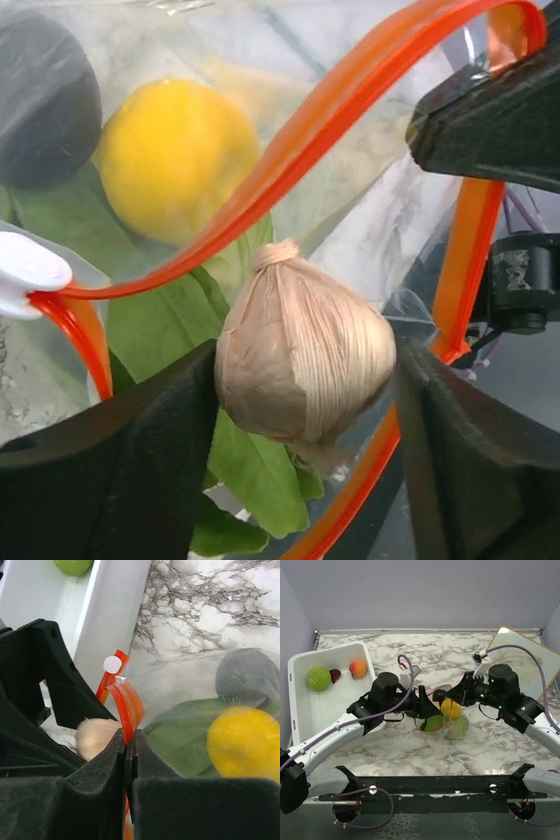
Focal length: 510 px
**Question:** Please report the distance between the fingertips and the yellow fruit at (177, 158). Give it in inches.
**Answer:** 4.1

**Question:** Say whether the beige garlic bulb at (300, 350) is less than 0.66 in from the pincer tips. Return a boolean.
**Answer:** False

